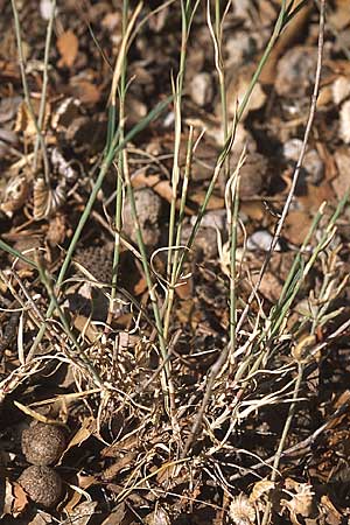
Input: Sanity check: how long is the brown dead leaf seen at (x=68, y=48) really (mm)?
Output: approximately 12 millimetres
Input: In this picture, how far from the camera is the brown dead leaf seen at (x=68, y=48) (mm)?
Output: approximately 407 millimetres
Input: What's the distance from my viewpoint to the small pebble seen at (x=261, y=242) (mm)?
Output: approximately 358 millimetres
